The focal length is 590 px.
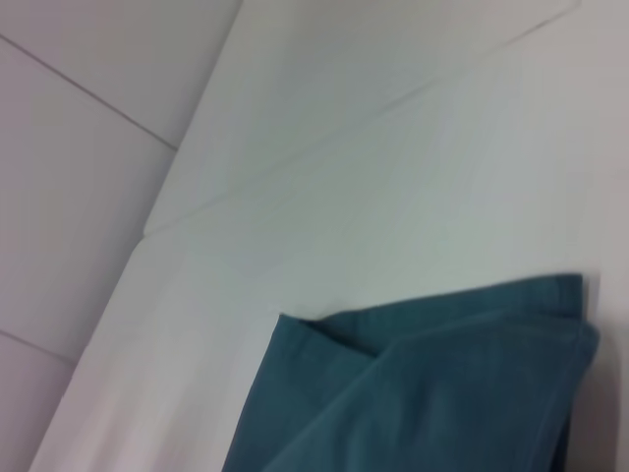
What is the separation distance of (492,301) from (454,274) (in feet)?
0.152

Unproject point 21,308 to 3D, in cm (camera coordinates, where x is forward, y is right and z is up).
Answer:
(89.0, -44.3, -10.2)

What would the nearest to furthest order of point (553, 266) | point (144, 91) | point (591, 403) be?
point (591, 403)
point (553, 266)
point (144, 91)

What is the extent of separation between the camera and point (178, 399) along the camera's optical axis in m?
0.569

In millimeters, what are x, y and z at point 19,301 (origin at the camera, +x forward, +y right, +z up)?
(890, -445, -92)

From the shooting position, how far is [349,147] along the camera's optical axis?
55.8cm

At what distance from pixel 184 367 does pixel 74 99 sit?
1.883ft

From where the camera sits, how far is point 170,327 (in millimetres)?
674

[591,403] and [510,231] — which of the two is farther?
[510,231]

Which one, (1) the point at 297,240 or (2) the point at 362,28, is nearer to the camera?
(1) the point at 297,240

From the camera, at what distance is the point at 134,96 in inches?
40.54

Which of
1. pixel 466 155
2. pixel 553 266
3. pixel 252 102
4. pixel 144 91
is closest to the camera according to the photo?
pixel 553 266

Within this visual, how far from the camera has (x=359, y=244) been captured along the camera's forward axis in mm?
463

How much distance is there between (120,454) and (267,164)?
1.135 feet

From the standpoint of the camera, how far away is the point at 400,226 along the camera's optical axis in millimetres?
434

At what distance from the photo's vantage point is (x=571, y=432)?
26.1 centimetres

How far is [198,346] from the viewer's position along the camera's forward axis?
594mm

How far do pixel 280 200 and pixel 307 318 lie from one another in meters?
0.184

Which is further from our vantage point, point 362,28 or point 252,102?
point 252,102

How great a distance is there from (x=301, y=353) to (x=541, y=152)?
204 millimetres

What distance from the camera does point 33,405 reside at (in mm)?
888

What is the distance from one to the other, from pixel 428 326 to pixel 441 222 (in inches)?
3.26

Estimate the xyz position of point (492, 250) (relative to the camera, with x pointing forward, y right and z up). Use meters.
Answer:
(0.352, 0.101, -0.007)
